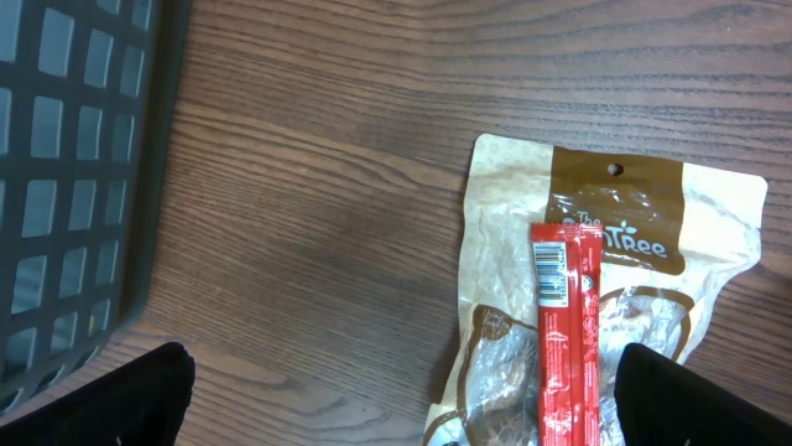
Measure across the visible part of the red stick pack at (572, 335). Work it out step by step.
True span ~ 2.8 cm
Endpoints: (540, 335), (597, 335)
Span in pixels = 597 - 540 = 57 px
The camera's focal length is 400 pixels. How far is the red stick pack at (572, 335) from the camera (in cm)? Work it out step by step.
Distance = focal length * true span / span in pixels = 400 * 2.8 / 57 = 19.6 cm
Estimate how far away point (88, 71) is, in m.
0.188
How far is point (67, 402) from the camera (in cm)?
6.7
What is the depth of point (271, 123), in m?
0.261
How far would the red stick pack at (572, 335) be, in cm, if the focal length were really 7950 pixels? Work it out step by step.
Distance = focal length * true span / span in pixels = 7950 * 2.8 / 57 = 390.5 cm
